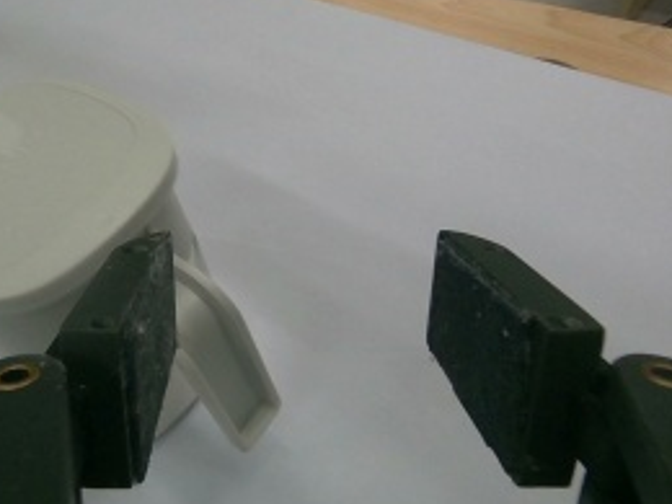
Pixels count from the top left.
Prompt: Is point column 621, row 293 farther from the camera than point column 91, row 205? Reply YES or NO.
Response: YES

Prompt: distance from point column 621, row 293 to point column 32, row 60 (cm)? Tell me briefly.
Response: About 41.0 centimeters.

Prompt: What's the spatial distance between point column 492, row 192 and point column 91, row 205 (cm)? Tell me briefly.
Response: It comes to 19.5 centimeters.

